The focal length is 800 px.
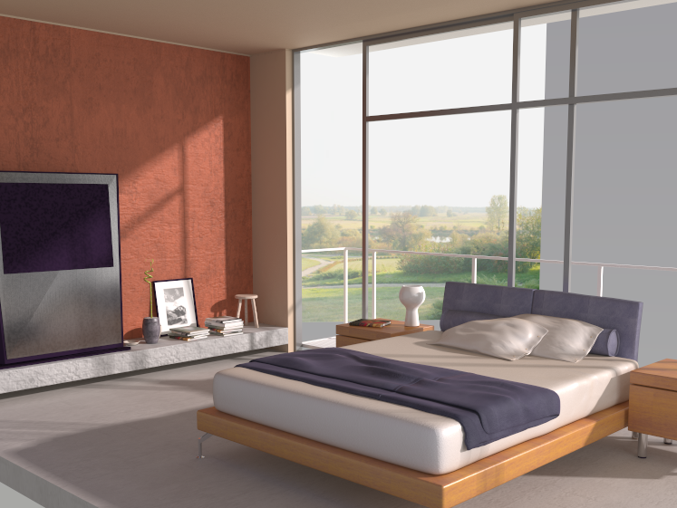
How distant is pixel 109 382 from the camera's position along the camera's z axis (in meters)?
7.21

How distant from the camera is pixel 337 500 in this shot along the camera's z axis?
14.3 ft

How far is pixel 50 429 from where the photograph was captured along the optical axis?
226 inches

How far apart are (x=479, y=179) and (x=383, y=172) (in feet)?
10.3

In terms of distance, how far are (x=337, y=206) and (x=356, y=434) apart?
2148cm

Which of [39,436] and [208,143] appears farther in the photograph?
[208,143]

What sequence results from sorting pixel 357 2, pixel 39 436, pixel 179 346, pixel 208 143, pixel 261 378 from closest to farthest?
pixel 261 378 → pixel 39 436 → pixel 357 2 → pixel 179 346 → pixel 208 143

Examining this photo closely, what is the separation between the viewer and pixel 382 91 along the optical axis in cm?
2536

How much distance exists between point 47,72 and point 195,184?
1786 mm

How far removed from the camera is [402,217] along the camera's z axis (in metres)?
25.7

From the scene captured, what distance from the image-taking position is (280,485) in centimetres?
458

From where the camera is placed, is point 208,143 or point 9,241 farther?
point 208,143

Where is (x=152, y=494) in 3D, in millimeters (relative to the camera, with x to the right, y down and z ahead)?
(-1033, 1342, 4462)

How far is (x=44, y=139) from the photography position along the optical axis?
7.20 m

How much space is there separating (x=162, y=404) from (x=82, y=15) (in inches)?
131

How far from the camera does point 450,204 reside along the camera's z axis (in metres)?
25.8

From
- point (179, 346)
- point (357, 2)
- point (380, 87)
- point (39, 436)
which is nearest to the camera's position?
point (39, 436)

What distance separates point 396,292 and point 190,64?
18.2 m

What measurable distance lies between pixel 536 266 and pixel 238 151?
62.9 ft

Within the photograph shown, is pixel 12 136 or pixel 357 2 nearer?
pixel 357 2

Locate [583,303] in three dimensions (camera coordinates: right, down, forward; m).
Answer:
(1.77, 0.36, 5.73)

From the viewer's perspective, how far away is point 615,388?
505 cm

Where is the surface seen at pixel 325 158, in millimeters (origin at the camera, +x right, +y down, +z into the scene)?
(-388, -2998, 25336)
